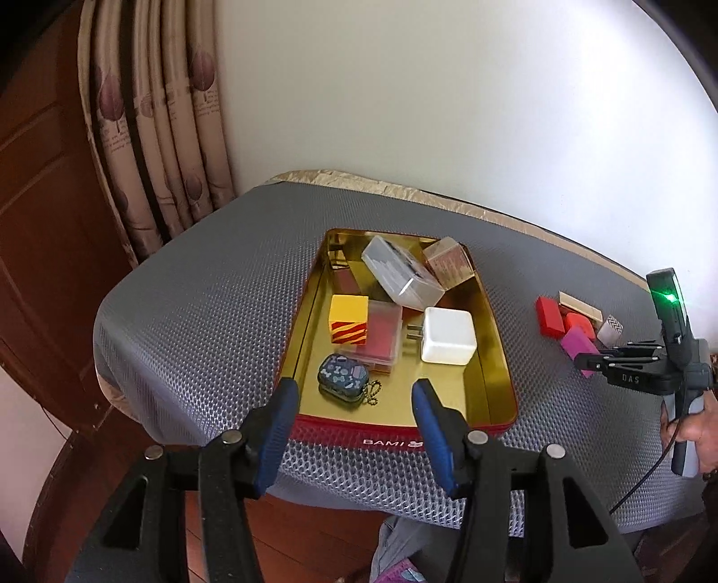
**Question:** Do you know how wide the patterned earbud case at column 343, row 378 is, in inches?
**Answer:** approximately 1.8 in

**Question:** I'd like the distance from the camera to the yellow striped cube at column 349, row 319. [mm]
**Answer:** approximately 228 mm

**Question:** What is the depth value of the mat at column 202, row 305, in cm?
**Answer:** approximately 31.5 cm

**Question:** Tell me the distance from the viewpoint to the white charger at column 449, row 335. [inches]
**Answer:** approximately 10.0 in

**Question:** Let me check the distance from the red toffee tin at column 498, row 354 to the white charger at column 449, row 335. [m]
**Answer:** approximately 0.053 m

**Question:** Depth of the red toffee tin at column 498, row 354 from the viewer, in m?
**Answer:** approximately 0.223 m

